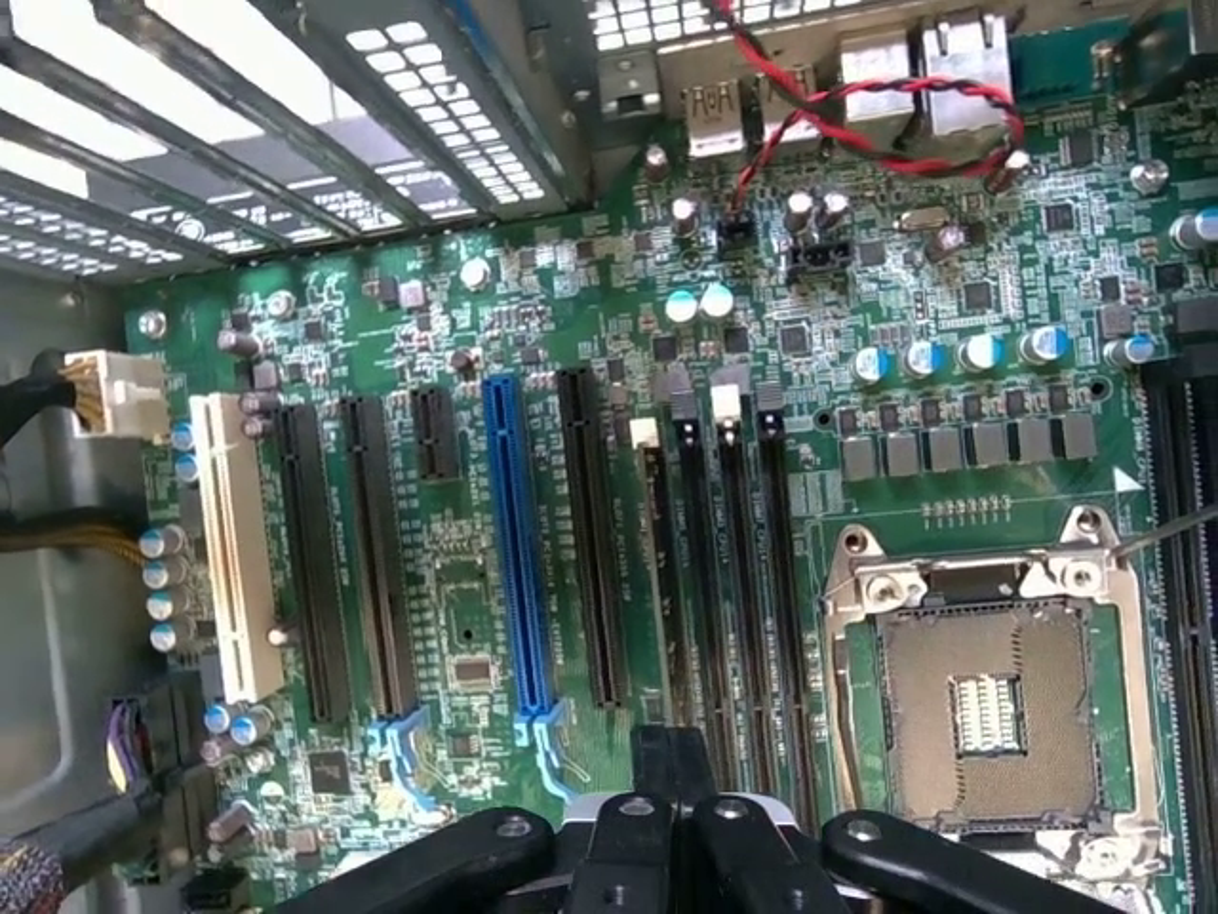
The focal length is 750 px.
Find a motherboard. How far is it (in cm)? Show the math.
Pixel: (785, 475)
Opposite edges: (144, 463), (1155, 467)
Size in pixels = √((1155 - 144)² + (467 - 463)²) = 1011 px
True size ≈ 27.8 cm
Depth = focal length × true size / size in pixels = 750 × 27.8 / 1011 = 20.6 cm
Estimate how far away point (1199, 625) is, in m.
0.18
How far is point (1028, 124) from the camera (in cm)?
18.5
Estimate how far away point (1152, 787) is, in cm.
18.6
